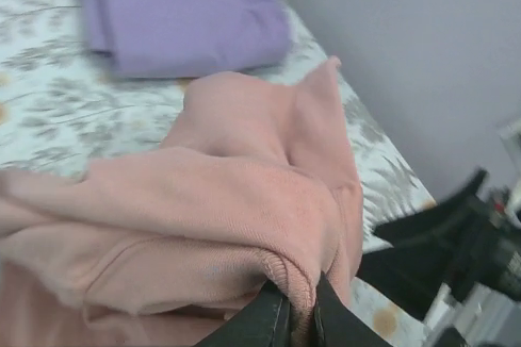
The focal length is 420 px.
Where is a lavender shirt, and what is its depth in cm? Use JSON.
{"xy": [166, 21], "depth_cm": 49.5}
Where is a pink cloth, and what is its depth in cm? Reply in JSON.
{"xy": [246, 197], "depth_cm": 14.0}
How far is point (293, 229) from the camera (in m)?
0.132
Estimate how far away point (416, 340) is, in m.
0.582
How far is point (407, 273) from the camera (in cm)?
32.6
